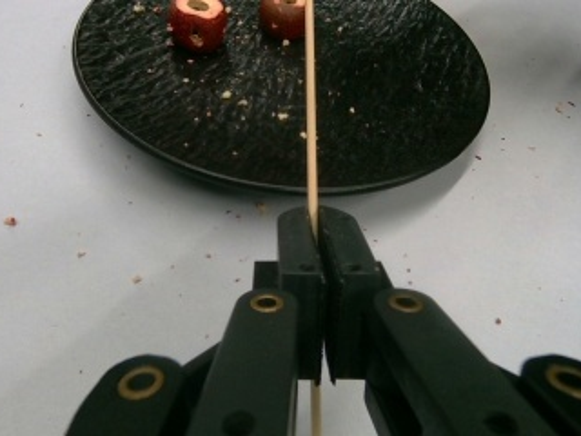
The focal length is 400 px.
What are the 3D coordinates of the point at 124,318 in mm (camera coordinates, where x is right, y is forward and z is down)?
(-57, 132, 34)

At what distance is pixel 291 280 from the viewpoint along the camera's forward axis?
7.7 centimetres

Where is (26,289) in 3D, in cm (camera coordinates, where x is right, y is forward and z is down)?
(-9.2, 13.3, 2.5)

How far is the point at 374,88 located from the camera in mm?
209

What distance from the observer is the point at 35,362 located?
12.0 centimetres

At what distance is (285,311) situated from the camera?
2.72 inches

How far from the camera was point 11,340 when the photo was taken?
123mm

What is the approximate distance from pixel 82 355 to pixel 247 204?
0.270 feet

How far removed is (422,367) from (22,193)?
6.46 inches

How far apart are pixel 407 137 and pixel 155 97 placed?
115 millimetres

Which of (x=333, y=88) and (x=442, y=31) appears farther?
(x=442, y=31)

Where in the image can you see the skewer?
[309, 109]

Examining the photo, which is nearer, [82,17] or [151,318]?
[151,318]

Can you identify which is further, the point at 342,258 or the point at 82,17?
the point at 82,17

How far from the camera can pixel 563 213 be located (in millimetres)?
188

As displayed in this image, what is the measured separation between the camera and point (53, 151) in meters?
0.169

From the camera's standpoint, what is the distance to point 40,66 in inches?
7.85

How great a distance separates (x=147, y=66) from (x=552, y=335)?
20.8 cm
